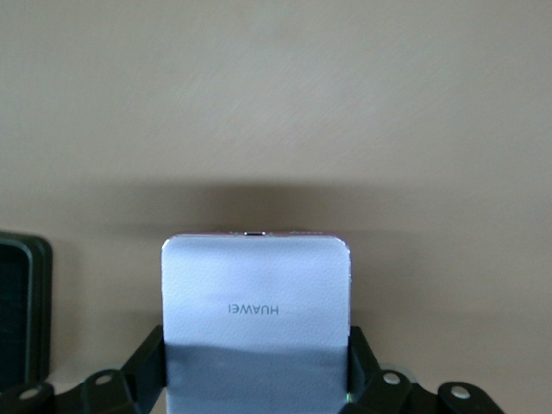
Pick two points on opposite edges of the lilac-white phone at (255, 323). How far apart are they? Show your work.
Actual size ≈ 7.1 cm
Edge pixels: (163, 323), (349, 323)
Apparent size = 349 - 163 = 186 px
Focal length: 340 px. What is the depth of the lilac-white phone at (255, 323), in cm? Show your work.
Depth = focal length · actual size / apparent size = 340 · 7.1 / 186 = 13.0 cm
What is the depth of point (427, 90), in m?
0.163
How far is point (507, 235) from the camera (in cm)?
17.7
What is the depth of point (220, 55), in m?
0.158
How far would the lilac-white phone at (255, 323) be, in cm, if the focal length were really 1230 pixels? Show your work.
Depth = focal length · actual size / apparent size = 1230 · 7.1 / 186 = 47.0 cm
